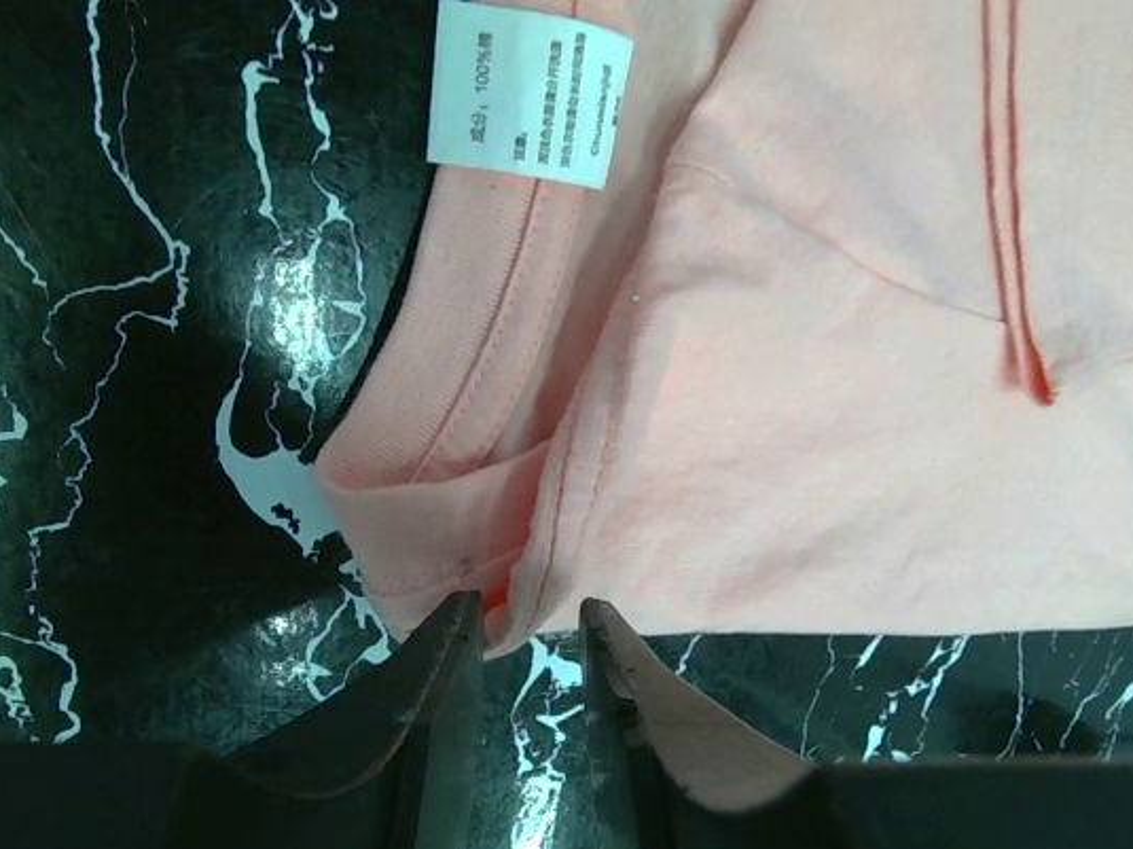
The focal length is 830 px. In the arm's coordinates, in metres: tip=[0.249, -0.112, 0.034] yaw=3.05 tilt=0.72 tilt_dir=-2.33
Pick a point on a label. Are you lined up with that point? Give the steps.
Label: pixel (534, 96)
Spot straight below the gripper: (484, 584)
Offset right in the image: about 0.008 m
Offset up in the image: about 0.089 m
Image right, in the arm's axes = (cos(yaw), sin(yaw)) = (cos(3.05), sin(3.05)) = (-0.996, 0.091)
Image up, in the arm's axes = (-sin(yaw), cos(yaw)) = (-0.091, -0.996)
Move = offset right * image right + offset up * image up = 0.008 * (-0.996, 0.091) + 0.089 * (-0.091, -0.996) = (-0.016, -0.088) m
Target = tip + move = (0.249, -0.112) + (-0.016, -0.088) = (0.233, -0.200) m
Length of the move = sqrt((-0.016)^2 + (-0.088)^2) = 0.089 m
Lined up (within 0.02 m)? 0.089 >= 0.02, so no
